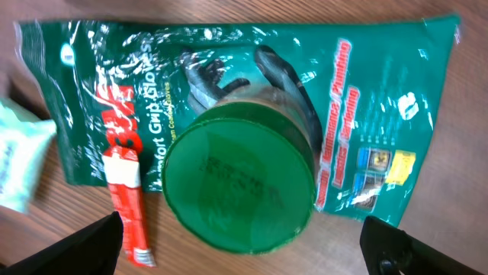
With y measured downward from the top of the image, whose center has the lower y number, the green pouch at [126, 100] or the barcode? the green pouch
Sweeping sideways from the photo's centre, which direction gets you to the edge without ever passing the green pouch, left or right? right
